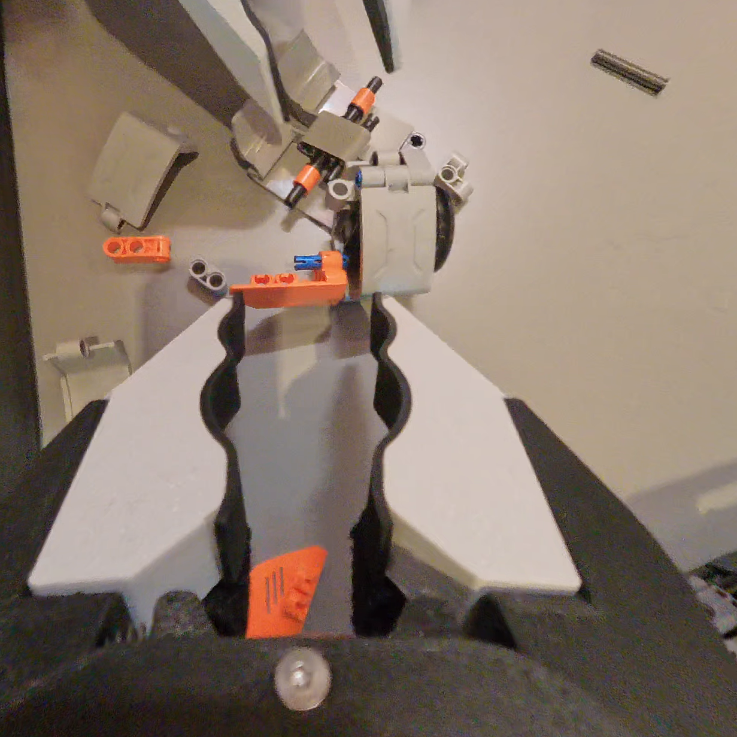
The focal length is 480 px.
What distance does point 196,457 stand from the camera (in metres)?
0.077

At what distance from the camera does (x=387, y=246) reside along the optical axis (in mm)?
150

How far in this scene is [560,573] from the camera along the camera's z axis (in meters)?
0.069

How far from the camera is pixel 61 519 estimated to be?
0.212 feet

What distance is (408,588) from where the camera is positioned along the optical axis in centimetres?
7.8

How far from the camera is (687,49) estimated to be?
0.223 metres

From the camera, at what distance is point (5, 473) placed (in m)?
0.143

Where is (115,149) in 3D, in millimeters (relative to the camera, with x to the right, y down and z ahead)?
(-92, -79, 158)

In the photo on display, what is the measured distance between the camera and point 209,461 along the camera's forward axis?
0.252 feet

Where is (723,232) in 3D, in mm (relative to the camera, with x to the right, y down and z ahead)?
(139, -56, 213)

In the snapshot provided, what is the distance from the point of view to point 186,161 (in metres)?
0.180
